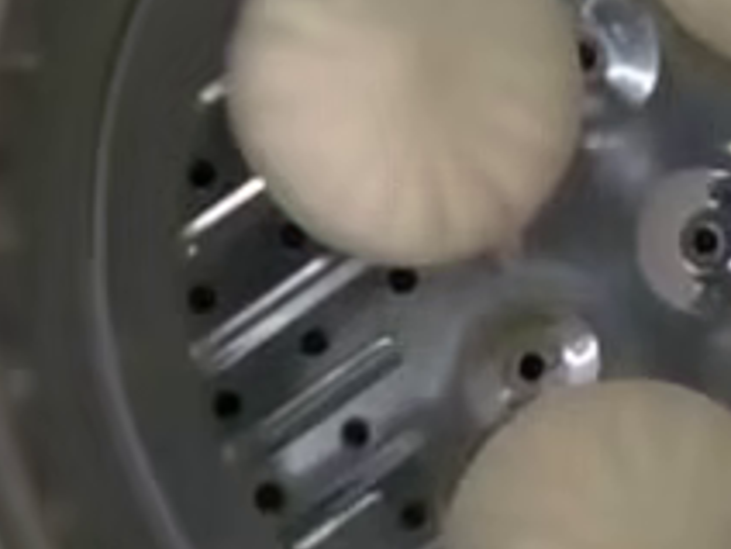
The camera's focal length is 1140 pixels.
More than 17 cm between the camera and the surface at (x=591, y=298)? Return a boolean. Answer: True
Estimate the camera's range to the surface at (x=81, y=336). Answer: Roughly 25.9 cm from the viewpoint.
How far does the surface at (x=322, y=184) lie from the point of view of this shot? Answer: Approximately 23.6 cm.
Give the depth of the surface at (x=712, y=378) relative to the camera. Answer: About 25.9 cm.
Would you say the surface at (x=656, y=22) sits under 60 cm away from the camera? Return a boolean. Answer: True
